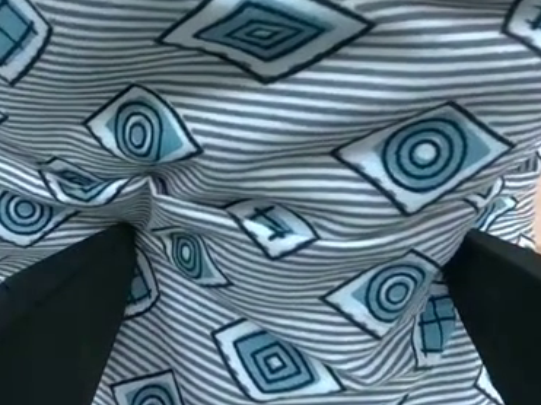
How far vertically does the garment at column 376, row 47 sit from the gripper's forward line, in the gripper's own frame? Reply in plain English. Go 5 centimetres up.
